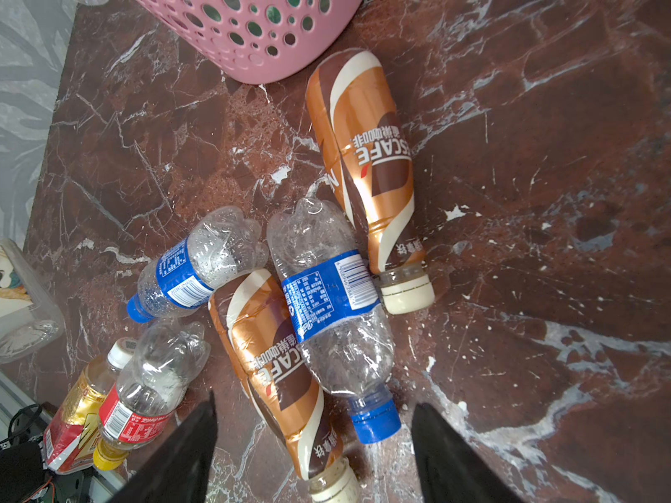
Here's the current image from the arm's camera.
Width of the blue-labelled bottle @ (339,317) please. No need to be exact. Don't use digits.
Six centimetres.
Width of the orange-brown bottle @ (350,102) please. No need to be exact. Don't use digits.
Five centimetres.
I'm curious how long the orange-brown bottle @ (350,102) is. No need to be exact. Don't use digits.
Sixteen centimetres.
